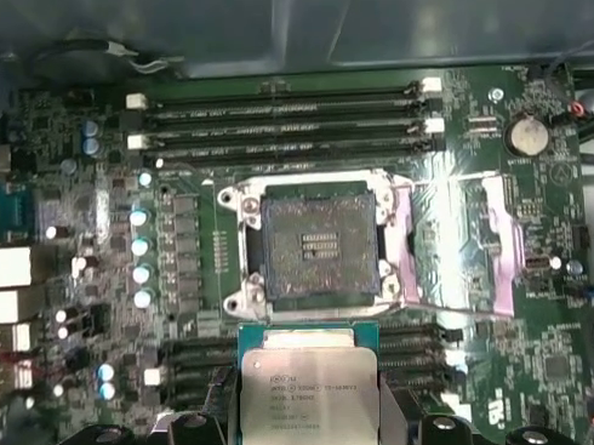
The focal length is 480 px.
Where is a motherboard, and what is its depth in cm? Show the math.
Location: (410, 200)
Opposite edges: (52, 270), (585, 254)
Size in the image = √((585 - 52)² + (270 - 254)²) = 533 px
True size ≈ 28.1 cm
Depth = focal length × true size / size in the image = 480 × 28.1 / 533 = 25.3 cm
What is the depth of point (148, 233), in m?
0.250
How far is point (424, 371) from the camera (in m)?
0.245
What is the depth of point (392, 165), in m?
0.253
